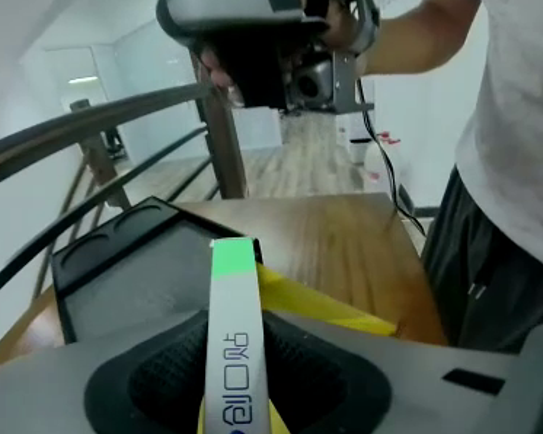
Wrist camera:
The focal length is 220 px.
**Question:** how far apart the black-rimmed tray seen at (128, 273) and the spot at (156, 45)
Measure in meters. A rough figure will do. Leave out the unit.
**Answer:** 4.8

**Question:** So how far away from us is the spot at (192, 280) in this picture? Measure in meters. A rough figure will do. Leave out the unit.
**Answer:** 0.2

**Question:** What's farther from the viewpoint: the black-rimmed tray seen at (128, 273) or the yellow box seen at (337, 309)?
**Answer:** black-rimmed tray

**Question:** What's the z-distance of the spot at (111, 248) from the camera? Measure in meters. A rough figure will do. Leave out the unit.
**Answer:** 0.2

